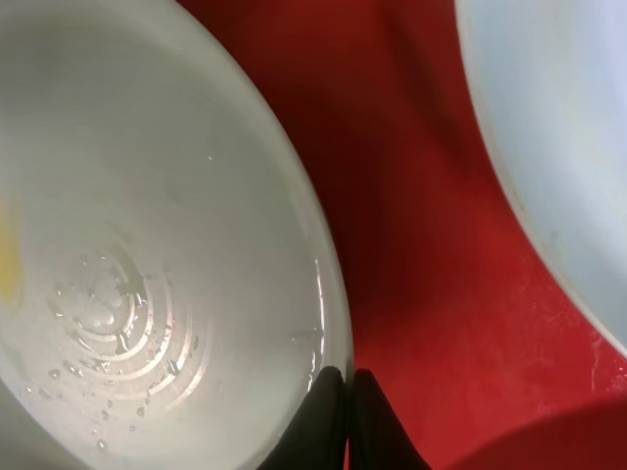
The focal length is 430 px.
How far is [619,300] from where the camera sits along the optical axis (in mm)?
73

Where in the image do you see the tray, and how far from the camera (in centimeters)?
(414, 235), 9.8 centimeters

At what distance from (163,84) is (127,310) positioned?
0.070 metres

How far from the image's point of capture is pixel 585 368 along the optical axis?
0.292 feet

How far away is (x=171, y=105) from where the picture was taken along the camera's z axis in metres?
0.114

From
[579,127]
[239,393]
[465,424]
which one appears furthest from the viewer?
[239,393]

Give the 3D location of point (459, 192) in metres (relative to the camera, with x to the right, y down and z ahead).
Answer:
(0.033, -0.009, 0.092)

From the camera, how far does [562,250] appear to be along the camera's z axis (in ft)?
0.242

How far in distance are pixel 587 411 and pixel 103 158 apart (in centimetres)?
14.3

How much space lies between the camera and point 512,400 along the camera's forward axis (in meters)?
0.097

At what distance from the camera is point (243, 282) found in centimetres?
11.8

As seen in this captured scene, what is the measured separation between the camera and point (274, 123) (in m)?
0.105

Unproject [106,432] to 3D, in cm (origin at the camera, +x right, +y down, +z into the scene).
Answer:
(-7.2, 7.0, 15.4)

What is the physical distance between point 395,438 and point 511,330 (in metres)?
0.047

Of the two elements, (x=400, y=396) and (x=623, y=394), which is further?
(x=400, y=396)

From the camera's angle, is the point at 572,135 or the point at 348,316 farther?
the point at 348,316

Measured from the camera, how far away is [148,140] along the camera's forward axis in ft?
0.393

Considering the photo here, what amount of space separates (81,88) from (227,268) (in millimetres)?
66
